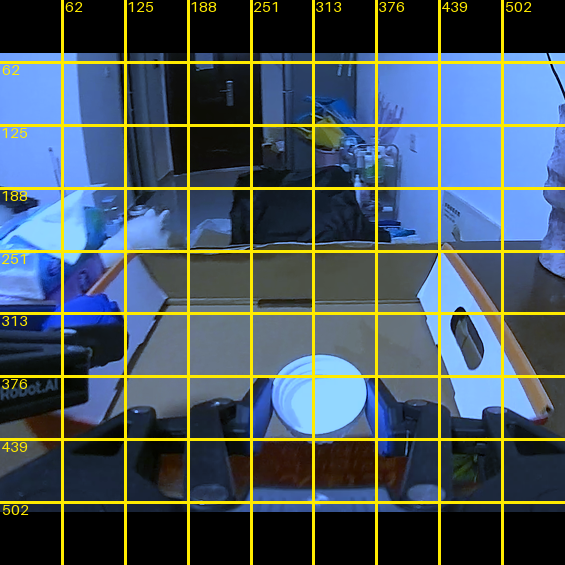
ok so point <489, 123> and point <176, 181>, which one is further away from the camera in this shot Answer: Point <176, 181>.
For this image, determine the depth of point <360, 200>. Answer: Roughly 6.2 ft.
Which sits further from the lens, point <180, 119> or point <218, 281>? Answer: Point <180, 119>.
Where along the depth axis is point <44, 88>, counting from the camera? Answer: Roughly 6.3 ft.
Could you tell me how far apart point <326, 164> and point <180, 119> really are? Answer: Roughly 8.5 ft.
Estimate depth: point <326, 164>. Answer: Roughly 8.0 ft.
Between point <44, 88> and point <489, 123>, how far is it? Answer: Roughly 8.8 ft.
